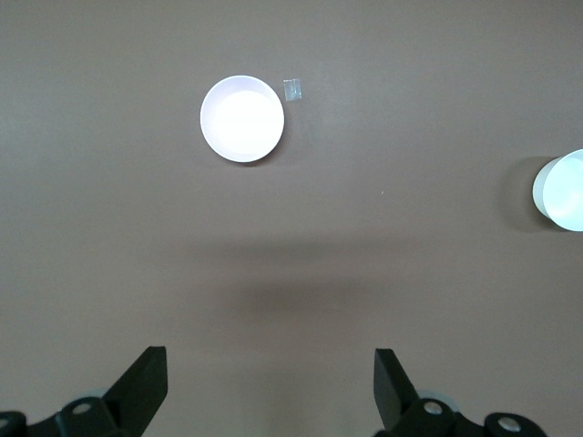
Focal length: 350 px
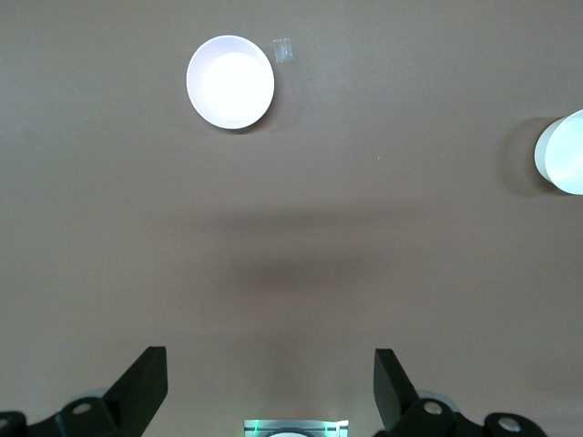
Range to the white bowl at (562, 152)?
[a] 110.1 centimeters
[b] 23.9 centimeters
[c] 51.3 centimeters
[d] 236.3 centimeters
[c] 51.3 centimeters

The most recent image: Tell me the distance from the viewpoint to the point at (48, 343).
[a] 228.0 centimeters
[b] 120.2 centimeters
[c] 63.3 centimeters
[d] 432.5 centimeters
[c] 63.3 centimeters

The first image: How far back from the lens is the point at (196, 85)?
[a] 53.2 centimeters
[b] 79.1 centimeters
[a] 53.2 centimeters

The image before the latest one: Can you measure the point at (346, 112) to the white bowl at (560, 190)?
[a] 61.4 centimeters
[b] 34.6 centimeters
[b] 34.6 centimeters

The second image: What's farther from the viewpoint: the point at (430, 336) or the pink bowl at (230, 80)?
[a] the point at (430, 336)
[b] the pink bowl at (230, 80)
[a] the point at (430, 336)

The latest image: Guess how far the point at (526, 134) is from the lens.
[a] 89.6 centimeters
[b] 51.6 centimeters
[b] 51.6 centimeters

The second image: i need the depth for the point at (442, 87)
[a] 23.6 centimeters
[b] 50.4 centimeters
[b] 50.4 centimeters

